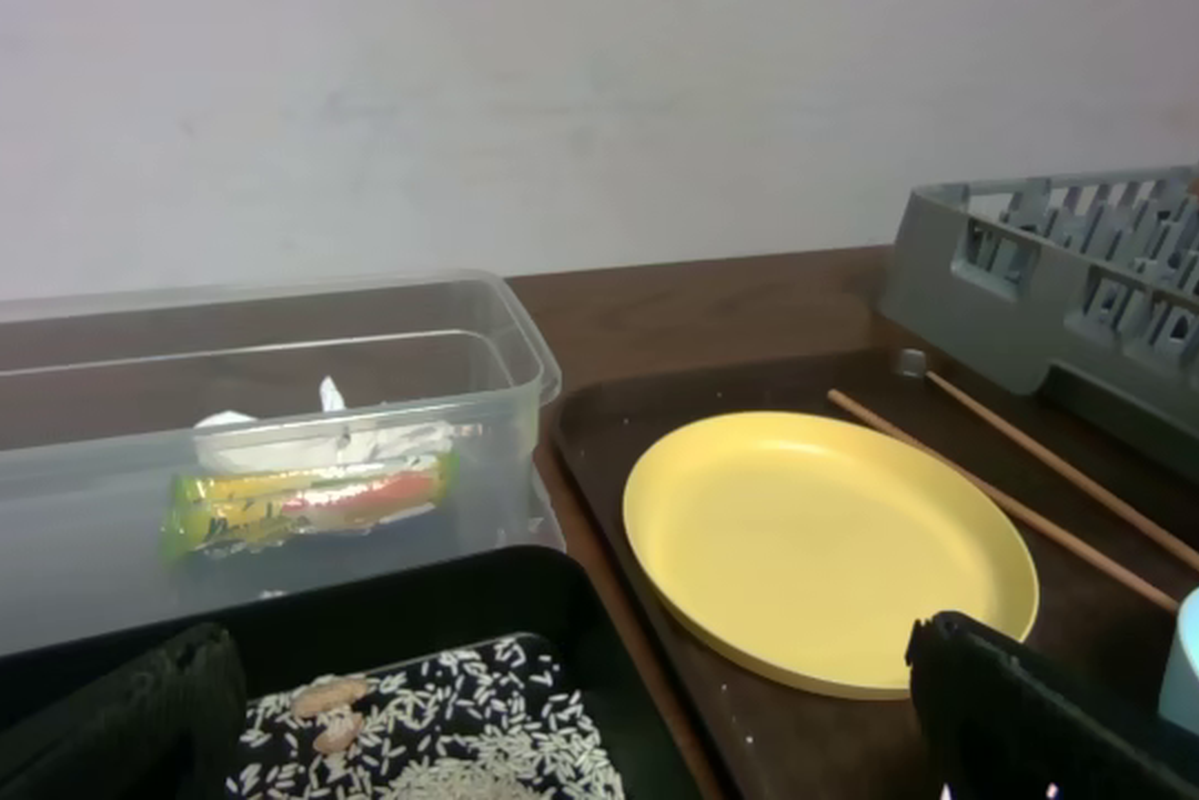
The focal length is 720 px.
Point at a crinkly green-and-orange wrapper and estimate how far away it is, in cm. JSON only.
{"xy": [238, 512], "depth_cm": 25.7}
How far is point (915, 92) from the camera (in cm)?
66.4
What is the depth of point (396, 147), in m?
0.541
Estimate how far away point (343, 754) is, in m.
0.249
